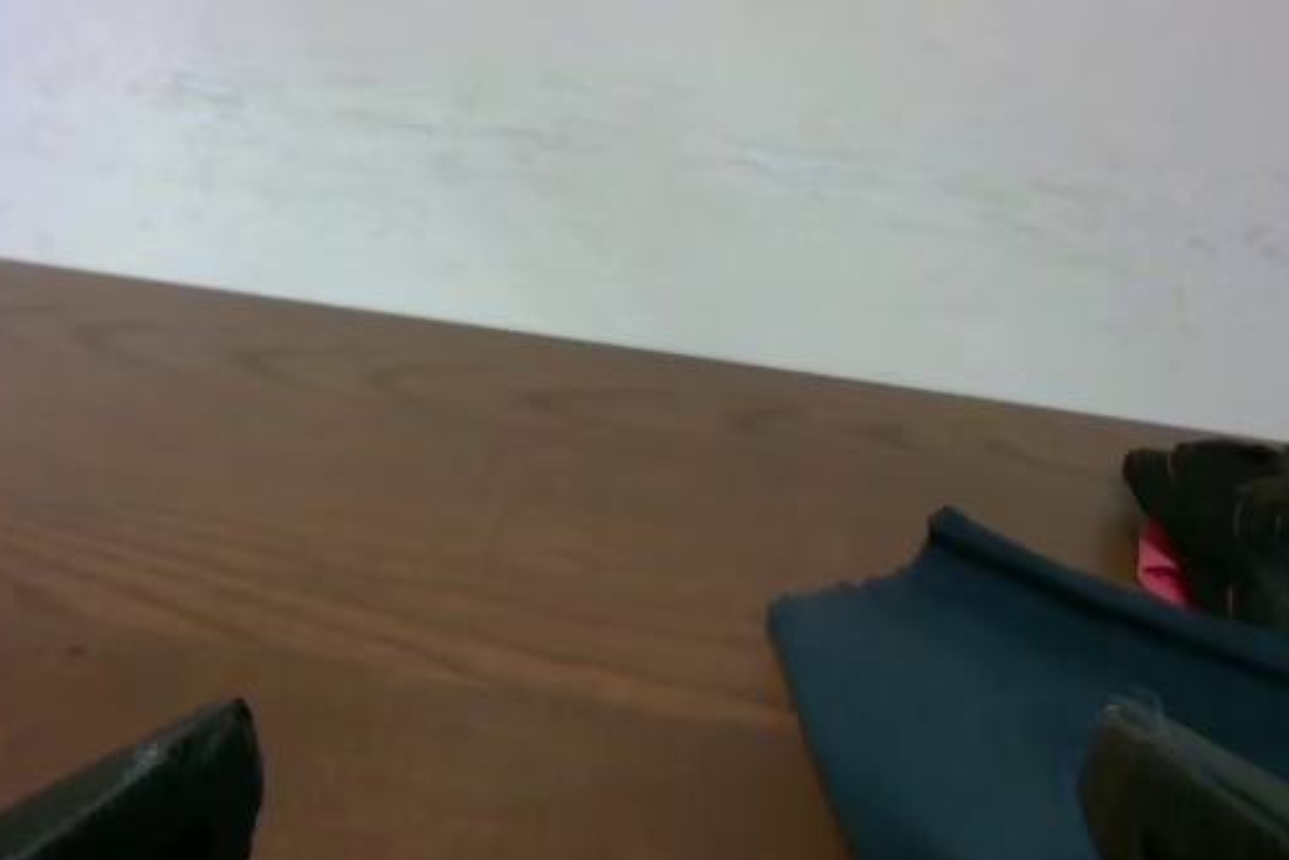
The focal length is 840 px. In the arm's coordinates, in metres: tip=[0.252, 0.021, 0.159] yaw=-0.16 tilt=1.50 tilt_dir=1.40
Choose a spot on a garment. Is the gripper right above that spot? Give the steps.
Garment: pixel (1251, 512)
Going straight down, the gripper lands: below the image
Gap right in the image: about 0.292 m
Gap up in the image: about 0.278 m
Image right, in the arm's axes = (cos(yaw), sin(yaw)) = (cos(-0.16), sin(-0.16)) = (0.987, -0.159)
Image up, in the arm's axes = (-sin(yaw), cos(yaw)) = (0.159, 0.987)
Move = gap right * image right + gap up * image up = 0.292 * (0.987, -0.159) + 0.278 * (0.159, 0.987) = (0.332, 0.228) m
Goal = tip + move = (0.252, 0.021) + (0.332, 0.228) = (0.584, 0.249) m
Distance to move = sqrt(0.332^2 + 0.228^2) = 0.403 m
Lined up (within 0.02 m)? 0.403 >= 0.02, so no
